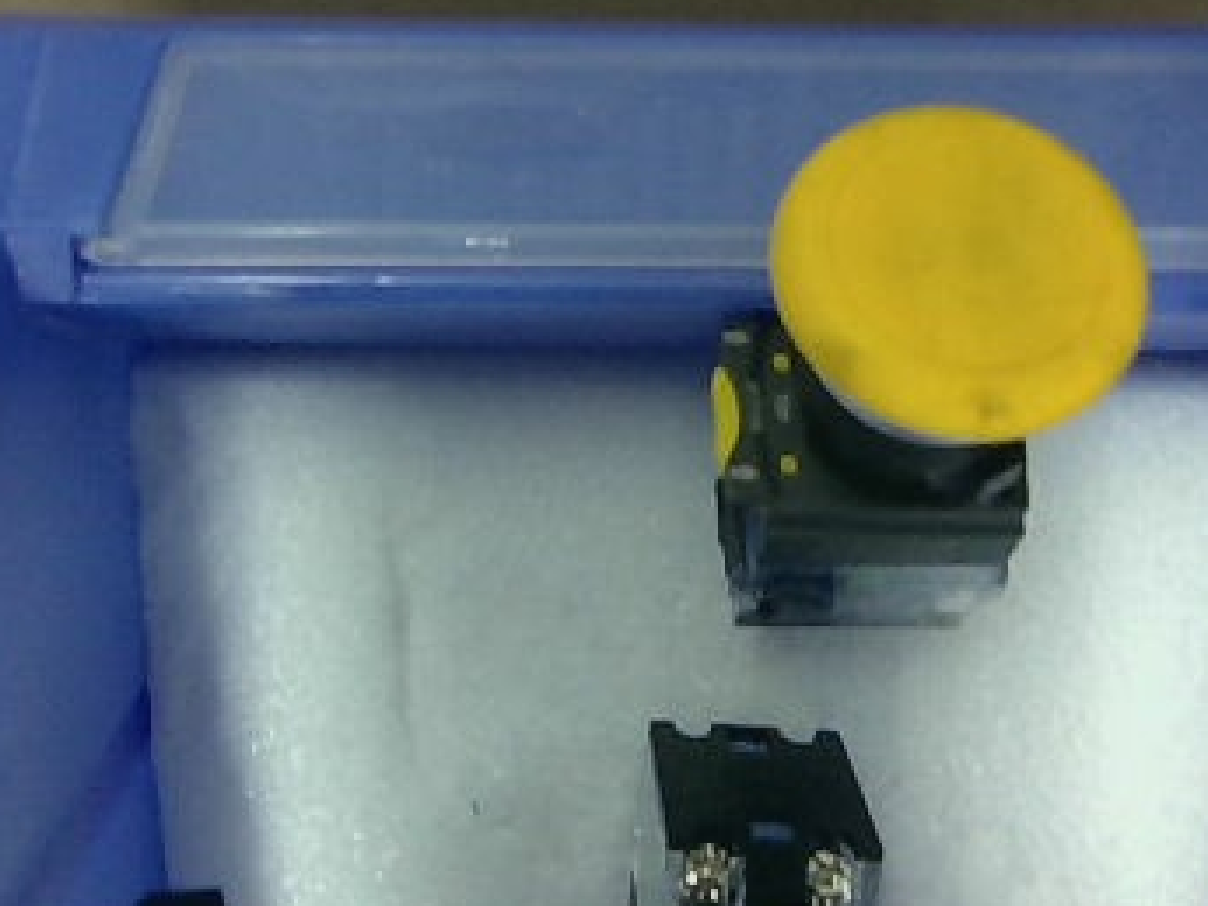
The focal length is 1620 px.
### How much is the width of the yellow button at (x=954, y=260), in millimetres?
37 millimetres

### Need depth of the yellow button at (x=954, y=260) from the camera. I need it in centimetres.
16.3 centimetres

